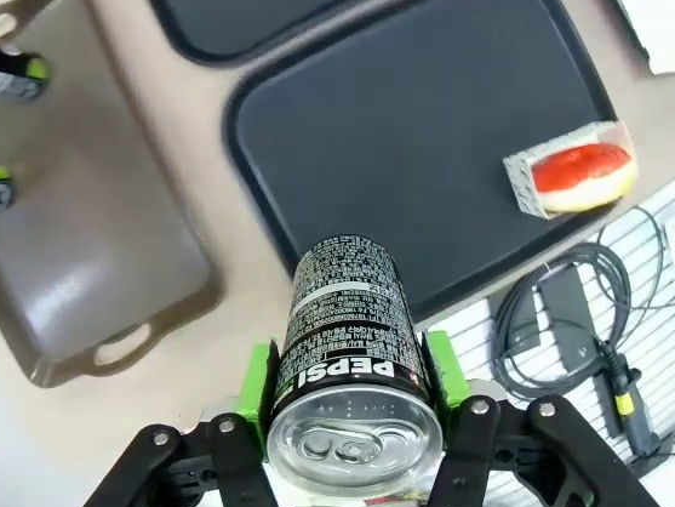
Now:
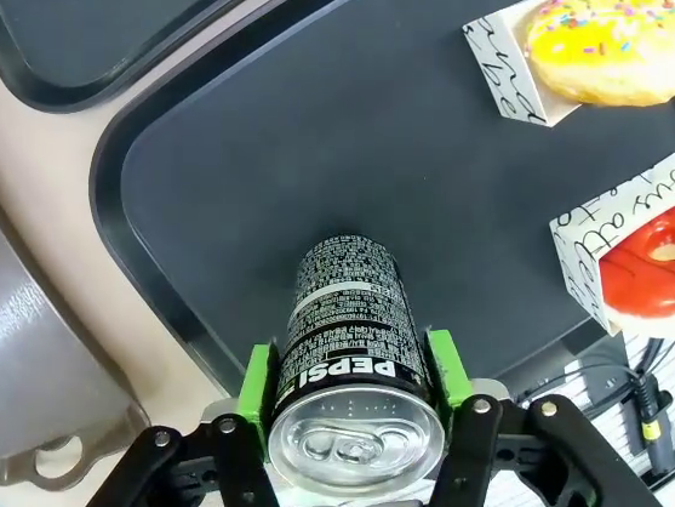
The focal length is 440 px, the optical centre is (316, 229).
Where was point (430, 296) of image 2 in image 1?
[426, 203]
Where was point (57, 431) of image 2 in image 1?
[127, 324]
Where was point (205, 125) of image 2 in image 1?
[296, 85]
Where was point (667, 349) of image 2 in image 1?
[632, 328]
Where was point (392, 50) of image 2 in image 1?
[405, 52]
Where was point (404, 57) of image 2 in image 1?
[412, 57]
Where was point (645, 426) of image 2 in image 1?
[618, 399]
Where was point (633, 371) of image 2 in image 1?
[601, 342]
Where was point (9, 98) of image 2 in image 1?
[161, 57]
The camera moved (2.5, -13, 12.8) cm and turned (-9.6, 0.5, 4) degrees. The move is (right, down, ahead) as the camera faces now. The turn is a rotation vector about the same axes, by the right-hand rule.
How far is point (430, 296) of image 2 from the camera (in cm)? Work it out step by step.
In image 1: (426, 203)
Lens distortion: small
Corrected for the turn = (426, 203) rotated by (9.6, -0.5, -4) degrees = (420, 120)
Parallax in y = 120 − 296 = -176 px
Pixels from centre = 120 − 229 = -109 px
Depth = (focal length × move down − pixels from centre × move ahead) ÷ parallax = (440 × (-13) − (-109) × 12.8) ÷ (-176) = (-5720 − (-1395.2)) ÷ (-176) = -4324.8 ÷ (-176) = 24.6 cm
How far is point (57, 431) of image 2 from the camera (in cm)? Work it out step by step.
In image 1: (127, 324)
Lens distortion: too large to triangulate
Estimated depth ≈ 29.2 cm
